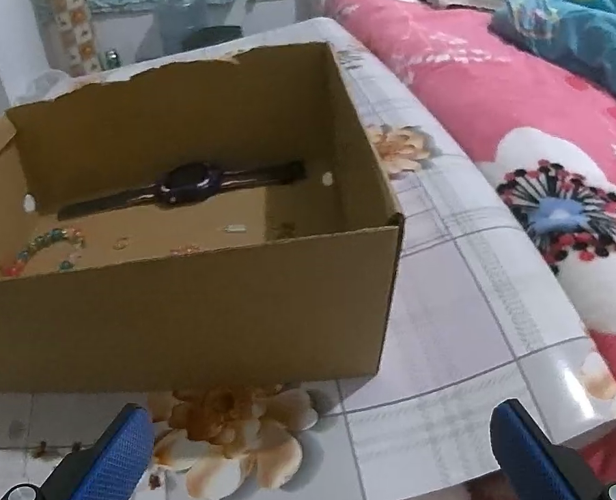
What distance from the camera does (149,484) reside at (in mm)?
182

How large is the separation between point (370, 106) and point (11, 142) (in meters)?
0.35

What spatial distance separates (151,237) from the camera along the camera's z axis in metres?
0.31

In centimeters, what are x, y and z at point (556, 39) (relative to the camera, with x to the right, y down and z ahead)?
(37.2, -33.6, 50.5)

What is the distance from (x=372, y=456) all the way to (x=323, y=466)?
0.99 inches

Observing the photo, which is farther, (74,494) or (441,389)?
(441,389)

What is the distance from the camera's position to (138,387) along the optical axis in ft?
0.71

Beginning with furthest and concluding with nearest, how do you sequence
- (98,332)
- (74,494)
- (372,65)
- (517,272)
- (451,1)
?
(451,1), (372,65), (517,272), (98,332), (74,494)

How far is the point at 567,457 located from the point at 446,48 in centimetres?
55.6

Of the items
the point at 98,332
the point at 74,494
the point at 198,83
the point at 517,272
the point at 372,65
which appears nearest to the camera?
the point at 74,494

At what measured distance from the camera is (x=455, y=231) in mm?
277

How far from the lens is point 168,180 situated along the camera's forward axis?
34.0cm

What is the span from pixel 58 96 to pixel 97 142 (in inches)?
2.26

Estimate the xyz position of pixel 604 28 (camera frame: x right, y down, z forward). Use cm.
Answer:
(41.1, -33.1, 42.5)

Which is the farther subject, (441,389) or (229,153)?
(229,153)

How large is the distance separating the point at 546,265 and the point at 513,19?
533 mm

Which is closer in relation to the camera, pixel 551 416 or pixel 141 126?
pixel 551 416

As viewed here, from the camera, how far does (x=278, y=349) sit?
194 millimetres

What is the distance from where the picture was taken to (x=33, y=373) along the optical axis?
19.9cm

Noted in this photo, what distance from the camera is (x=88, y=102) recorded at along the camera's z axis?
30.3 centimetres

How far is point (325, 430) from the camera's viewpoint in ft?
0.66

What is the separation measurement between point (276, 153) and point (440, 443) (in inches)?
10.42

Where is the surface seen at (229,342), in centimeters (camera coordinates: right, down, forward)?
(-3.6, 4.1, 18.6)
